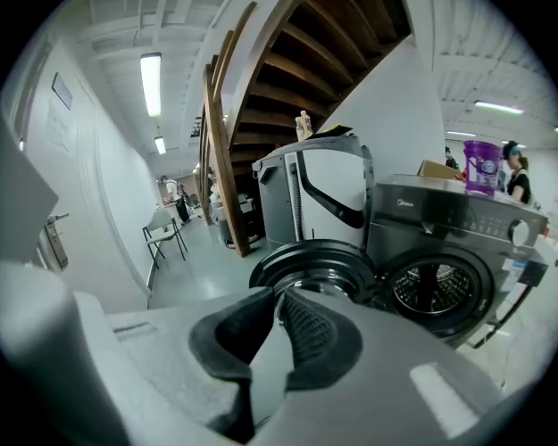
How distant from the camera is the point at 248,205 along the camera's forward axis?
74.11 inches

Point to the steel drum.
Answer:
[437,293]

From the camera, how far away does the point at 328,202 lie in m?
0.659

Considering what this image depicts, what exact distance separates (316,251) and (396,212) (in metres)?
0.280

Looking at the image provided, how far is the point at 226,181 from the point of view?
1349 millimetres

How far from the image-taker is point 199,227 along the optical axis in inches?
121.85

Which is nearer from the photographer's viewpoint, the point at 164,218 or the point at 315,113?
the point at 315,113

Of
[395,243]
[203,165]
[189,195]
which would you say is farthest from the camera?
[189,195]

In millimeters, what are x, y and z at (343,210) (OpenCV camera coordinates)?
(325, -61, 645)

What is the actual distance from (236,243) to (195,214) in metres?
3.299

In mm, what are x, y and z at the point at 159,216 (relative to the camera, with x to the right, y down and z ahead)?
(-1914, -109, 1749)

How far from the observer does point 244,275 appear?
134.3 cm

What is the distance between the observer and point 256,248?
71.16 inches

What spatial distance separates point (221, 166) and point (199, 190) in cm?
199.1

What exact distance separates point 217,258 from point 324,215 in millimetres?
1587

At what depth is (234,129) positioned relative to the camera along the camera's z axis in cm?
111.1

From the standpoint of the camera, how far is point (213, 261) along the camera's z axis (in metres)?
1.649

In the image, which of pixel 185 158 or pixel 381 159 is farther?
pixel 185 158
